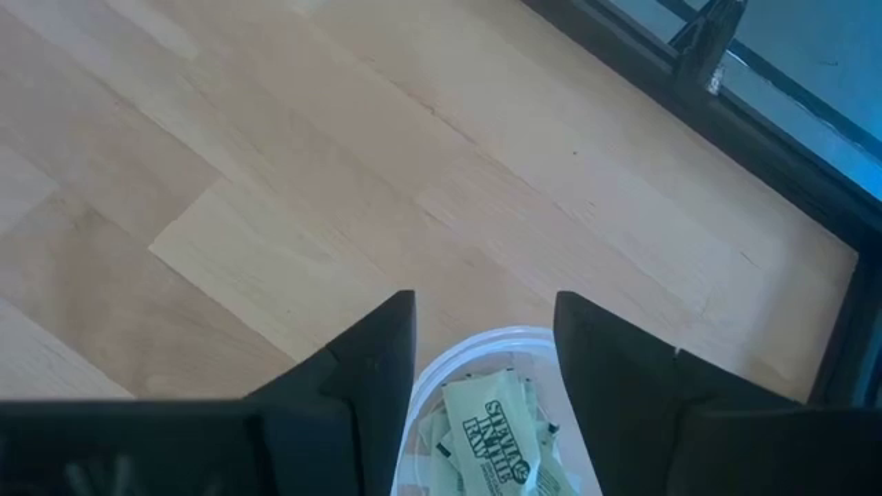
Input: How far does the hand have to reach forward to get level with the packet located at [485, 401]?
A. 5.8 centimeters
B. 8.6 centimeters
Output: A.
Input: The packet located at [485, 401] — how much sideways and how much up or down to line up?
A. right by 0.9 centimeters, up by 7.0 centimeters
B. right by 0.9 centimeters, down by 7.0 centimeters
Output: B.
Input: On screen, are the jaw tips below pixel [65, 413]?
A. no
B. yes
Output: A.
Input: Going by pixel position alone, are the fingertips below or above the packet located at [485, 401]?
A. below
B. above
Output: B.
